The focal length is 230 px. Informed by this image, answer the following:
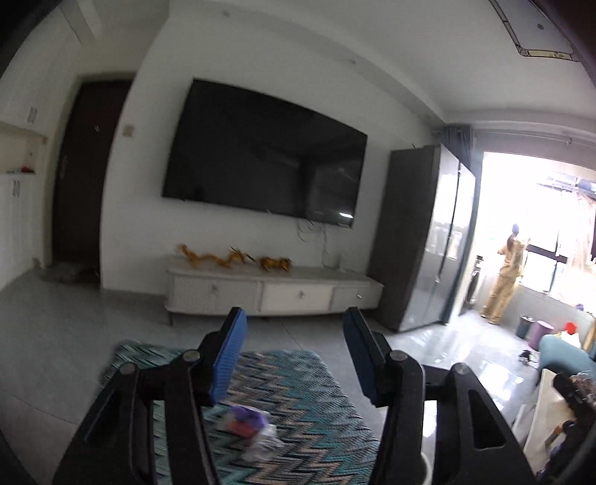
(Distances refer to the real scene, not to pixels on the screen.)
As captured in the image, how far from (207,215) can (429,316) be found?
229.5 centimetres

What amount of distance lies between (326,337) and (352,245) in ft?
3.036

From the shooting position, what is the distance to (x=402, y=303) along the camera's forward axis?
1.844 meters

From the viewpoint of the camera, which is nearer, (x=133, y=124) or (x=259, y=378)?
(x=259, y=378)

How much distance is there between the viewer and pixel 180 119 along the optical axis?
47.17 inches

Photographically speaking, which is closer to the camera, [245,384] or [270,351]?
[245,384]

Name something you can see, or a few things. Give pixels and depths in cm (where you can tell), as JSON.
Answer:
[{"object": "zigzag teal rug", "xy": [298, 391], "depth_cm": 48.6}, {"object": "wall TV", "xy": [265, 164], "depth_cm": 154.5}, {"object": "white TV cabinet", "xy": [271, 291], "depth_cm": 156.0}, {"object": "teal sofa", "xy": [559, 354]}, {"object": "tall grey cabinet", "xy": [421, 239], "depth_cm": 173.4}]

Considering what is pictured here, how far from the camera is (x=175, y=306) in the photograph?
1.292m

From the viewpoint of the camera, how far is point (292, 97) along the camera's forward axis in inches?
60.96

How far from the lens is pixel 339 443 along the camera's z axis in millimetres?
337

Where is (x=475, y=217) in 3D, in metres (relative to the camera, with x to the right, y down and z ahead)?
(2.067, -0.389, 1.998)

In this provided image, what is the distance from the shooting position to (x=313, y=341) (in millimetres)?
1558

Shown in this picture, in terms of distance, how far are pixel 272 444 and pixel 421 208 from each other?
6.478ft

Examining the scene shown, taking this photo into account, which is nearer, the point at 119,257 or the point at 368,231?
the point at 119,257

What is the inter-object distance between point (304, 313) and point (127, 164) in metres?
1.726

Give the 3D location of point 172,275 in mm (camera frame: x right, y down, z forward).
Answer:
(-748, 150, 1252)

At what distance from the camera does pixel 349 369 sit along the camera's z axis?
4.192 feet

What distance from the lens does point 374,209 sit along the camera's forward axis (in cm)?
216.2
